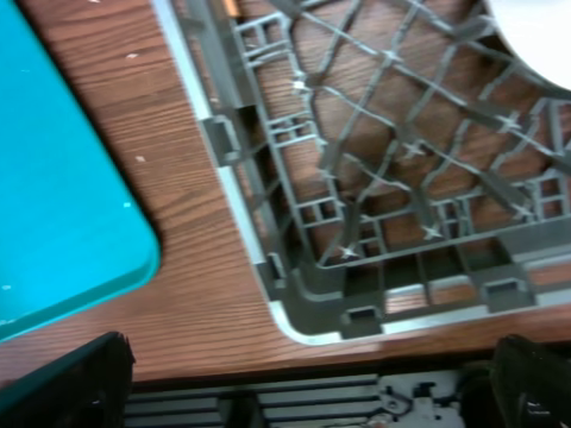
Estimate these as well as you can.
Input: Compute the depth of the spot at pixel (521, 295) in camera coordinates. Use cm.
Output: It's about 22.8 cm away.
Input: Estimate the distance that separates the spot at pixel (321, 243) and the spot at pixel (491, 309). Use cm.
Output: About 14.8 cm, straight-line.
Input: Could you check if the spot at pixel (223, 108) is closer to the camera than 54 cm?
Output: yes
